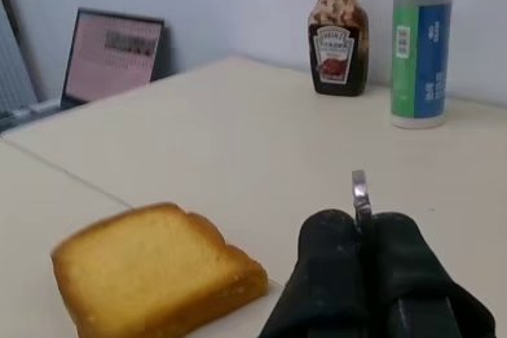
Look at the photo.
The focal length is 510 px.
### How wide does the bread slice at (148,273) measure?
That'd be about 4.1 in.

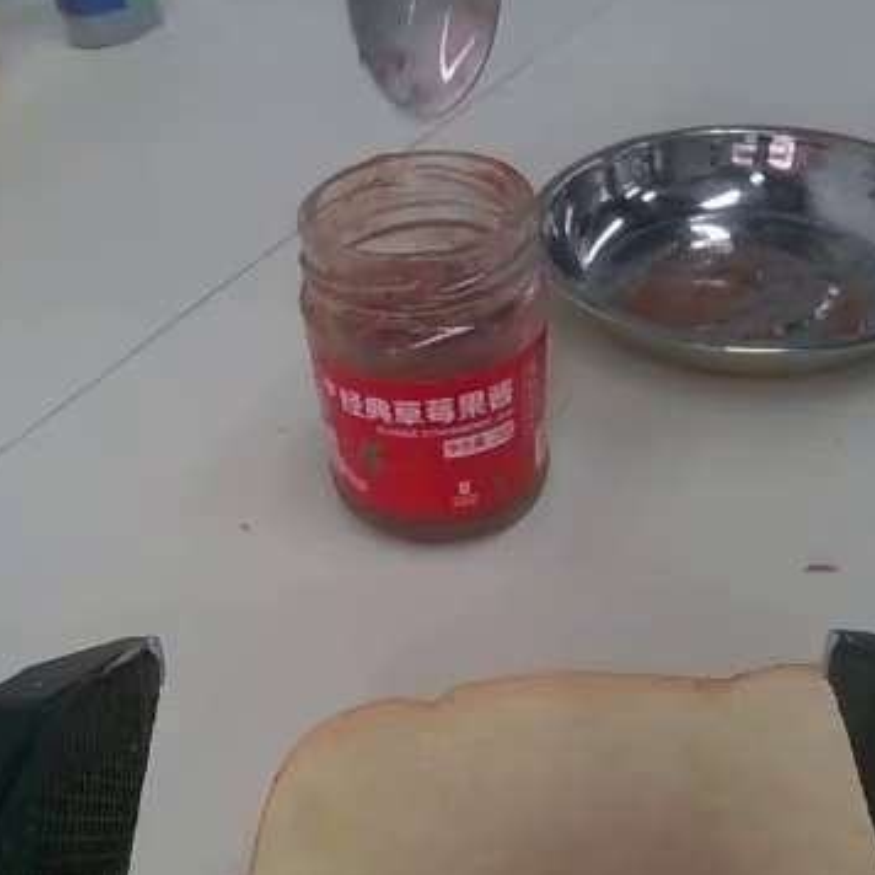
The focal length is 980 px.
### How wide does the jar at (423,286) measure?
That'd be about 2.1 in.

